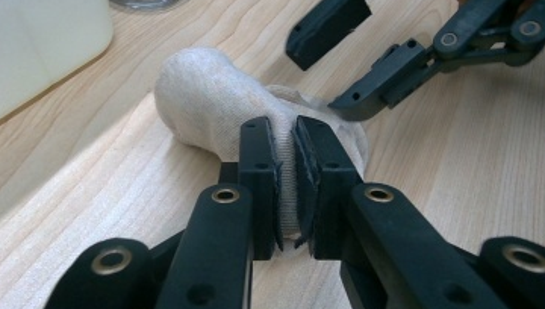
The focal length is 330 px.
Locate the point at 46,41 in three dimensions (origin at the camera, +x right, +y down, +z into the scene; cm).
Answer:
(-10.6, -5.3, 14.7)

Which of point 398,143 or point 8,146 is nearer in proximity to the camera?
point 8,146

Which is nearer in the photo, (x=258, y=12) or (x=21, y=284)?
(x=21, y=284)

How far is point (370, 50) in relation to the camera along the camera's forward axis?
8.94 inches

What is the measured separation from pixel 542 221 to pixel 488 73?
0.367ft

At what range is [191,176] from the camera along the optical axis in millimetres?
151

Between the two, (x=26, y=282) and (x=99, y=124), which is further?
(x=99, y=124)

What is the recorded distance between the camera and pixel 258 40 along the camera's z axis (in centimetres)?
21.5

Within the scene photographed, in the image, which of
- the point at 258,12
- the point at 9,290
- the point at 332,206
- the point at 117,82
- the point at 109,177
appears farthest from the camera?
the point at 258,12

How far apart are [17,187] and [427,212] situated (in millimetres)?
186

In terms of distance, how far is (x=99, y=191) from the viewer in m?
0.140

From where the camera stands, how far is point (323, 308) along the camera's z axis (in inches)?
5.06

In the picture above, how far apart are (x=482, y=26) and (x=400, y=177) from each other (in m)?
0.077

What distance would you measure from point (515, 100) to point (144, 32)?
24.4 centimetres

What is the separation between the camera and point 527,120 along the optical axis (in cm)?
21.1

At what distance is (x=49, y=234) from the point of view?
0.127 metres

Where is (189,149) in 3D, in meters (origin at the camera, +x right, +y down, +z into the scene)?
(-0.040, -0.003, 0.159)

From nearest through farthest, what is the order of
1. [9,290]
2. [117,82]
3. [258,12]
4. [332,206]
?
1. [332,206]
2. [9,290]
3. [117,82]
4. [258,12]

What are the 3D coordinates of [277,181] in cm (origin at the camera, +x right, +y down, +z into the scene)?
(0.1, 0.7, 8.7)

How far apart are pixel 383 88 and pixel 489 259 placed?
0.299 feet

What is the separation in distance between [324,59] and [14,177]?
0.589ft

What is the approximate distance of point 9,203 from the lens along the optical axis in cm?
13.1

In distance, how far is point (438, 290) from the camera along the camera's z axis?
0.155 ft
